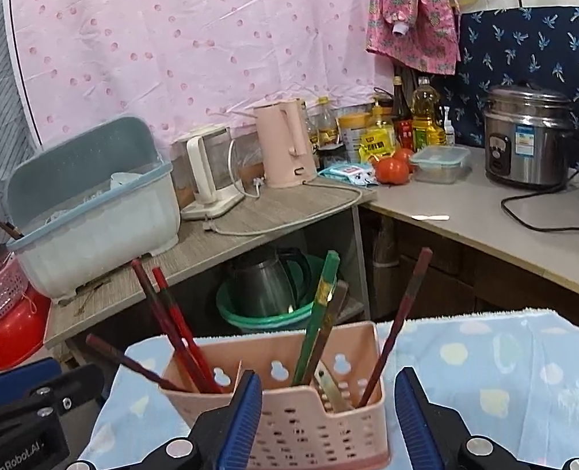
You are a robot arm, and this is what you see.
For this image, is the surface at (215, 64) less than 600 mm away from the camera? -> No.
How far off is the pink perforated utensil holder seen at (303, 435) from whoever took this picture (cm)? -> 26.2 cm.
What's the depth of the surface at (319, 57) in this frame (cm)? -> 109.7 cm.
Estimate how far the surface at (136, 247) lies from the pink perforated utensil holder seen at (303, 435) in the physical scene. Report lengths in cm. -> 59.1 cm.
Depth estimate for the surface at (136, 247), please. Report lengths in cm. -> 72.4 cm.
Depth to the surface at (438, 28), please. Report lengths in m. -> 0.985 m.
